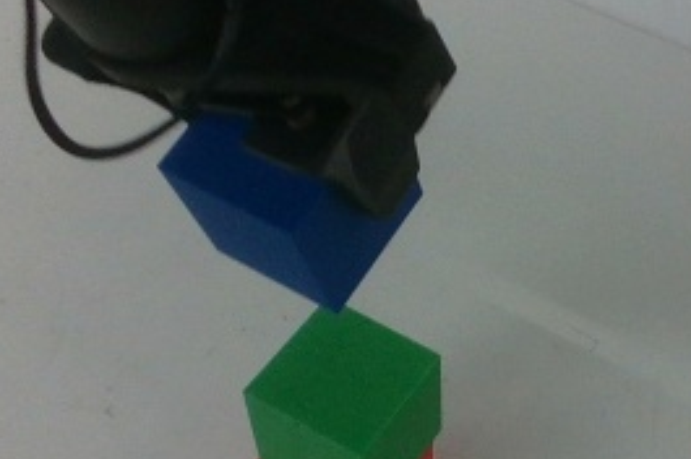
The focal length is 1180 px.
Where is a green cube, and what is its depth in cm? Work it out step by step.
Location: (345, 395)
Edge pixels: (271, 362), (421, 452)
Size in the image = √((421 − 271)² + (452 − 362)²) = 175 px
Real size ≈ 6.5 cm
Distance from the camera = focal length × real size / size in the image = 1180 × 6.5 / 175 = 43.8 cm
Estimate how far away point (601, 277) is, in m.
0.577
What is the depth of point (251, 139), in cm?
31.3
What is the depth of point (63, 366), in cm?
52.7
